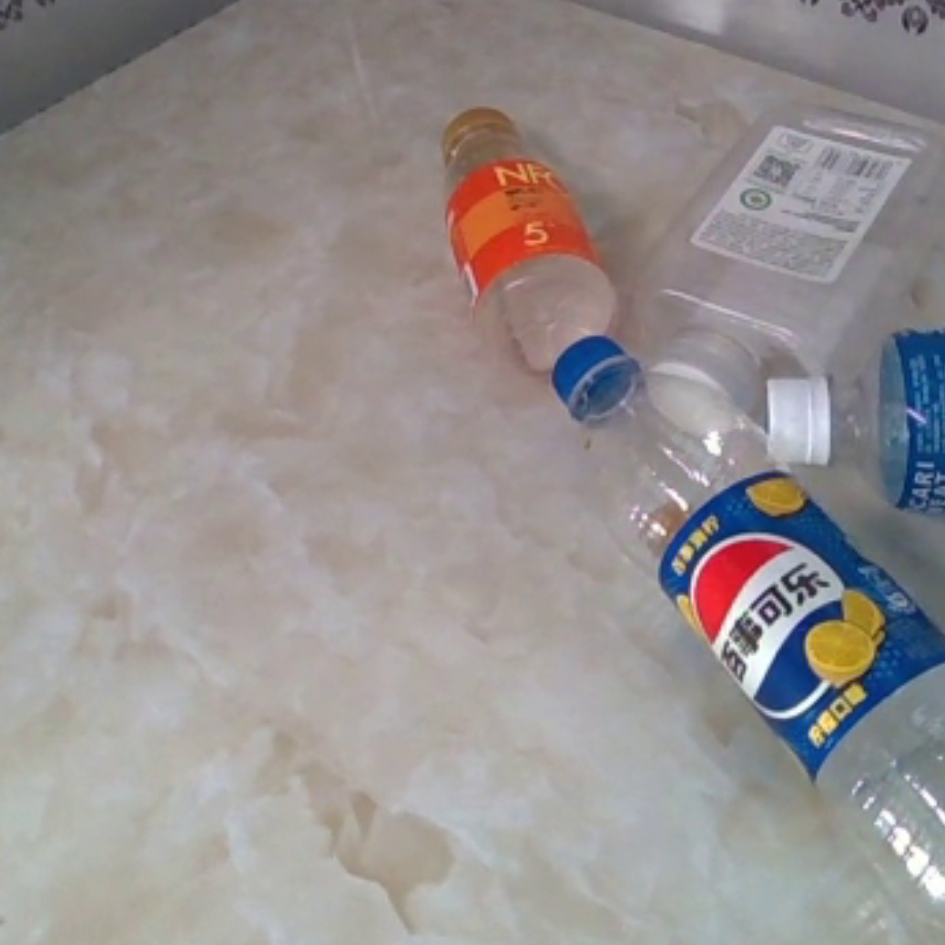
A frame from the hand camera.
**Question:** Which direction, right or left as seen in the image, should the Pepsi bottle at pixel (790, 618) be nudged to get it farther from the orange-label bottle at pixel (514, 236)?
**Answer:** Right.

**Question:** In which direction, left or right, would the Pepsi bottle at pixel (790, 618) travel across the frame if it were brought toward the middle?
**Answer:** Left.

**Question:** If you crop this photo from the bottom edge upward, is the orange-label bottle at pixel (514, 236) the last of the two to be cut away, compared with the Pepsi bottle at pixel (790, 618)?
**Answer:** Yes.

